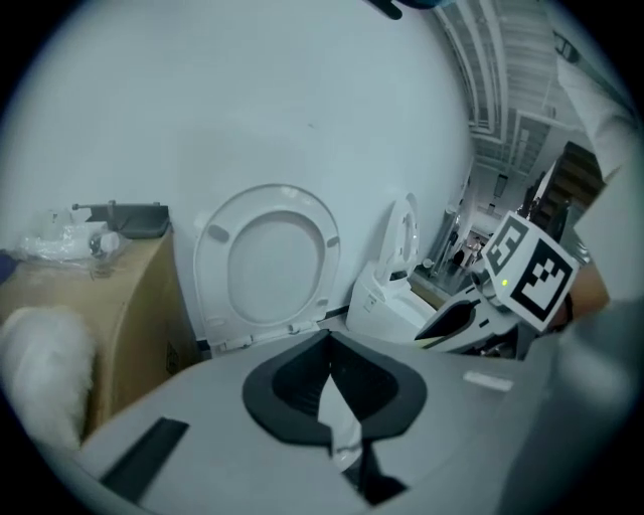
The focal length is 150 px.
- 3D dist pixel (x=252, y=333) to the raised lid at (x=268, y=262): 22 cm
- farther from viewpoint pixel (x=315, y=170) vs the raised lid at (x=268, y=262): pixel (x=315, y=170)
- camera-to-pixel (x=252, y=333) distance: 38 cm
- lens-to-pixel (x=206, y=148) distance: 31 cm
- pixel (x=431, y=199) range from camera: 124 cm
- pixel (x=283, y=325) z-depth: 44 cm
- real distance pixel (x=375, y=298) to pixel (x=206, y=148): 100 cm
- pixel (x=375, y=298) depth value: 85 cm
